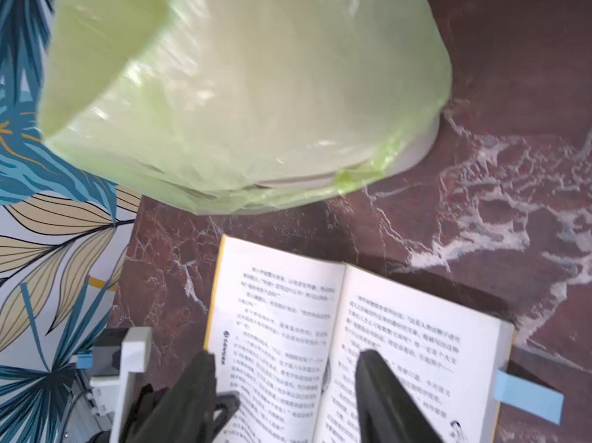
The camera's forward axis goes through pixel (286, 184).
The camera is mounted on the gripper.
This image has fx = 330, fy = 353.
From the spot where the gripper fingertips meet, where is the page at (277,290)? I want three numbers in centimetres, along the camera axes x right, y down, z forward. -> (-0.6, 4.8, 21.5)
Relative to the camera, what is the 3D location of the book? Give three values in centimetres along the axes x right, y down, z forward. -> (1.5, 11.5, 30.1)
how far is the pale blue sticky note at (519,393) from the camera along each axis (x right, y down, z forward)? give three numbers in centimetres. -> (17.1, 14.5, 23.6)
